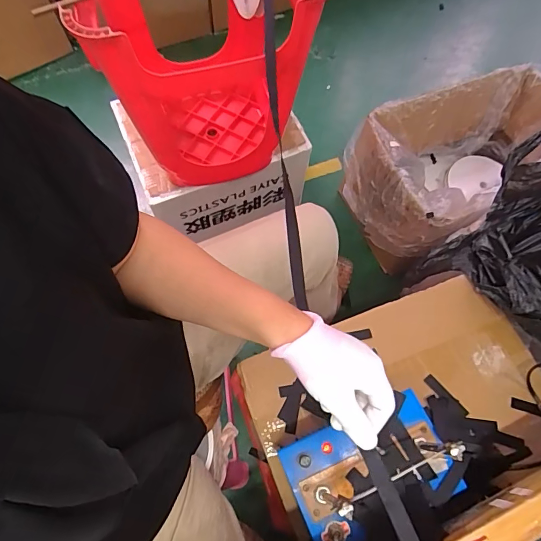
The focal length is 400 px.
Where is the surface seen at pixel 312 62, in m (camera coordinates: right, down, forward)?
(0.154, -0.792, 1.521)

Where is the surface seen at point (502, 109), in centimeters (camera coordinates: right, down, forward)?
(62.5, -43.7, 111.3)

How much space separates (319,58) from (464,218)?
0.977m

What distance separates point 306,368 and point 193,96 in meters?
0.867

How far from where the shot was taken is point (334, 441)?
455 mm

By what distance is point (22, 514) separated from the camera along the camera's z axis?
0.199m

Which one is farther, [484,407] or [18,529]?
[484,407]

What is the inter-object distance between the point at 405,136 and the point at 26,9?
4.381 ft

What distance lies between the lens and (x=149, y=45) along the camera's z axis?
858 mm

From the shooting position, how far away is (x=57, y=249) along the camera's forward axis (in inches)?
9.13

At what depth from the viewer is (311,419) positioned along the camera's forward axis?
0.575 meters

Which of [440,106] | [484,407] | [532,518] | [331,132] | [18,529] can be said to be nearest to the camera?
[18,529]

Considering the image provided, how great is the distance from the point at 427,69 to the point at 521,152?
35.74 inches

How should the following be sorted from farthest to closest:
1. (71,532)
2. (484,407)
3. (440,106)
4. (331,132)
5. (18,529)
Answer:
(331,132) > (440,106) > (484,407) > (71,532) > (18,529)

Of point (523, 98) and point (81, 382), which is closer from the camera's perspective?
point (81, 382)

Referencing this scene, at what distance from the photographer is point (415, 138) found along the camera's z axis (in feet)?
3.516

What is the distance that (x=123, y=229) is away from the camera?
32.0 centimetres

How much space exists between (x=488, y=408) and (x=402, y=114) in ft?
2.367

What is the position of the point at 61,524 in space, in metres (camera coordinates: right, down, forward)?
(-0.121, 0.146, 0.222)

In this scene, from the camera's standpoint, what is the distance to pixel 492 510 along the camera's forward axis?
0.375m

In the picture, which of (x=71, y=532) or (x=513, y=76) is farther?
(x=513, y=76)

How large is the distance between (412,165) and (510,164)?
26.0 centimetres

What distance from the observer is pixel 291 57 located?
0.617 m
